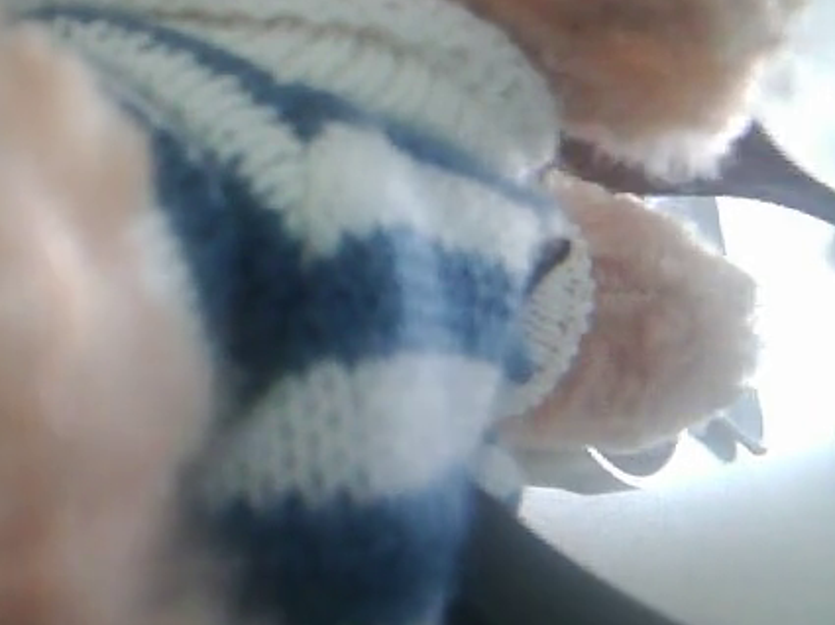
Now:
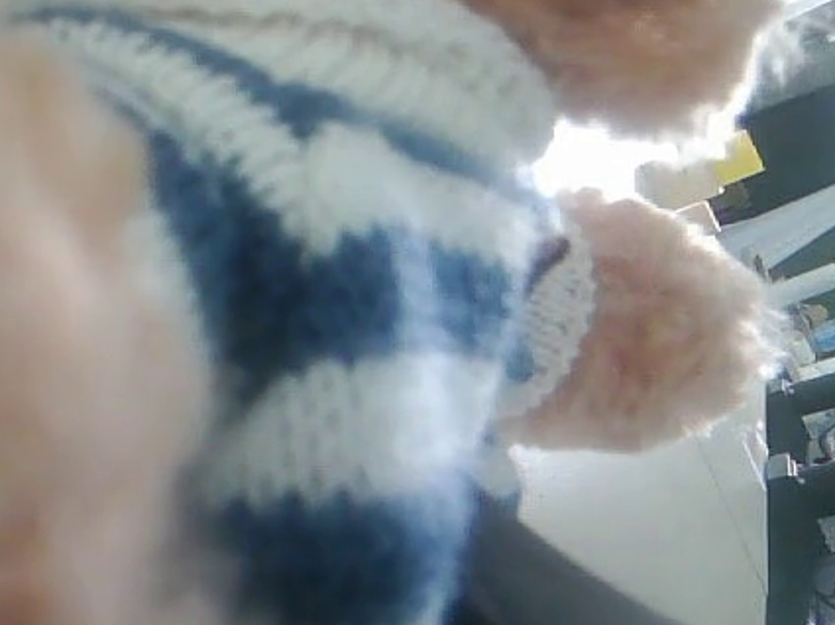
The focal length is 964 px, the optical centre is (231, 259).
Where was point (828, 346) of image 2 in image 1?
out of view
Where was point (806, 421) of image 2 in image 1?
out of view
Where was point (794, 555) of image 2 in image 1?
out of view
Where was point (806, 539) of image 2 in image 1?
out of view
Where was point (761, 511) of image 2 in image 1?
out of view
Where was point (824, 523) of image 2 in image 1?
out of view
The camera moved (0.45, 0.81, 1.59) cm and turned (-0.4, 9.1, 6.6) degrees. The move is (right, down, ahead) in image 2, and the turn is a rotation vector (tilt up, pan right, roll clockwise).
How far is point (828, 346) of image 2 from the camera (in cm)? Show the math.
Same point in image 1: out of view, so can't triangulate
Estimated depth ≈ 291.8 cm
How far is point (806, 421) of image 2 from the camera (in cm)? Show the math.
Same point in image 1: out of view, so can't triangulate
Estimated depth ≈ 164.6 cm
